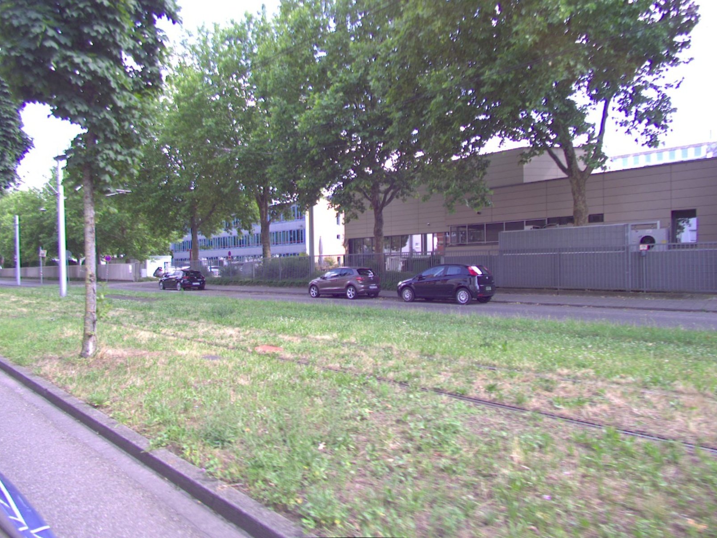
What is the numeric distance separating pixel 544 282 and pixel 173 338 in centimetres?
1514

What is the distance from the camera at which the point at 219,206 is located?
3912cm

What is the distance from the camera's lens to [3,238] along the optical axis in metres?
71.3

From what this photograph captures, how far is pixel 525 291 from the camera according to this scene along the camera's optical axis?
19091 millimetres

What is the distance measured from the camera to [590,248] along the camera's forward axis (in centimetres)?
1749

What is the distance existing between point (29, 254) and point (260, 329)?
72.0 m

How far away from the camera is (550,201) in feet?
70.1

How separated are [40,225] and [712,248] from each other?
64432 millimetres

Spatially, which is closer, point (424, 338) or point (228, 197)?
point (424, 338)

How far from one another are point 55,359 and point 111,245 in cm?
5406

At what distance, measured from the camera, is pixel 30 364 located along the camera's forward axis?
6787 mm

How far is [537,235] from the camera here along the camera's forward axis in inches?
745

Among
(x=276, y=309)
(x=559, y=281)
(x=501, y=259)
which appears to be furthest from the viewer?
(x=501, y=259)

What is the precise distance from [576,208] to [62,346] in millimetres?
18098

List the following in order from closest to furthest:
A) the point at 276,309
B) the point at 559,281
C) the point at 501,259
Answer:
the point at 276,309
the point at 559,281
the point at 501,259

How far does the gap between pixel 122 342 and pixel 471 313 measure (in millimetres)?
9586

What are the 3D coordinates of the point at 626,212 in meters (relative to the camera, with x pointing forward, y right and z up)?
(19.31, 11.57, 2.36)

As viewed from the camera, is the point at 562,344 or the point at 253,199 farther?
the point at 253,199

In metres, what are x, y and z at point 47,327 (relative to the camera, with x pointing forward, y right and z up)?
(10.96, -7.63, -1.40)

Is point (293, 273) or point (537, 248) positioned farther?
point (293, 273)

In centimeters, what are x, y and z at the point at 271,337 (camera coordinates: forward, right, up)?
(913, -177, -136)

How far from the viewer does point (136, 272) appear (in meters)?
47.2

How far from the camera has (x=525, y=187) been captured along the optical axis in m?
22.2
